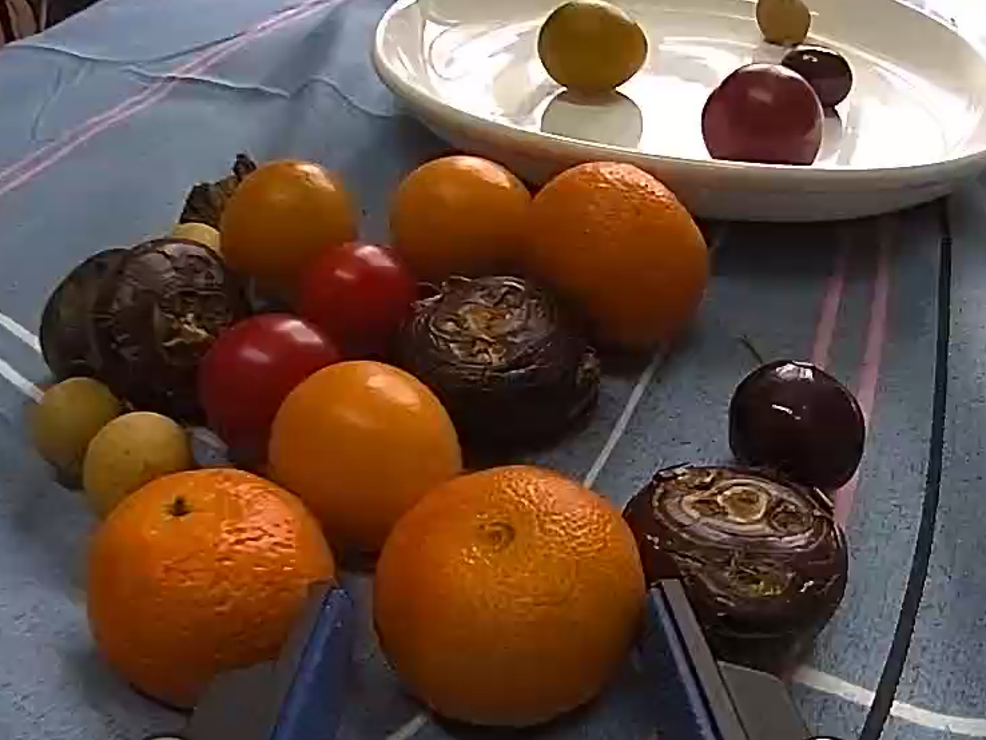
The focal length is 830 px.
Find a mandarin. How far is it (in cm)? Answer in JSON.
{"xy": [508, 596], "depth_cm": 11.6}
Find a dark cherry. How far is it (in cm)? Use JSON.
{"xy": [798, 425], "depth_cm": 15.5}
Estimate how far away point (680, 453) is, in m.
0.18
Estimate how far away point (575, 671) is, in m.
0.12
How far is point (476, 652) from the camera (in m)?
0.11
